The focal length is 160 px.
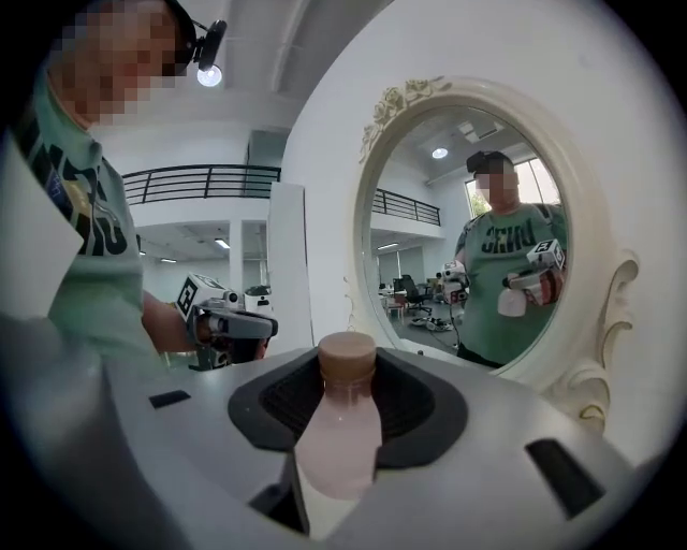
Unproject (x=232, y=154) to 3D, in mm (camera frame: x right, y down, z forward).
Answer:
(-2906, -3042, 3109)

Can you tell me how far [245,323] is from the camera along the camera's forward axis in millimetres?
205

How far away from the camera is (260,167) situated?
338.1cm

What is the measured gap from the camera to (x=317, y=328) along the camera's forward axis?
1102 mm

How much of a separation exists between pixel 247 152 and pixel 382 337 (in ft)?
17.140

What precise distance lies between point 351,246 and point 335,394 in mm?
437

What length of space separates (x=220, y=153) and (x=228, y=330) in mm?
5147

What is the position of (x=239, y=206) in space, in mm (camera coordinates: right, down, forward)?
(-2221, -1382, 2924)

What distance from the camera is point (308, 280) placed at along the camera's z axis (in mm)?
1206

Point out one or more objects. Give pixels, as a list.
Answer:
- small bottle (340,436)

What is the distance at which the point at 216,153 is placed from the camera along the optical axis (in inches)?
114.32

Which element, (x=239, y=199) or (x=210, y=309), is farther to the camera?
(x=239, y=199)

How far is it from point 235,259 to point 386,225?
151.16 inches

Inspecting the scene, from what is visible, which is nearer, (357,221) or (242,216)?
(357,221)

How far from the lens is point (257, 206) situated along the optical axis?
10.094ft

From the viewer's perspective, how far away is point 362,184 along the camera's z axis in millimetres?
443

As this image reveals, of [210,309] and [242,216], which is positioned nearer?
[210,309]

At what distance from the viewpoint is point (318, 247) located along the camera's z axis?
0.970 metres
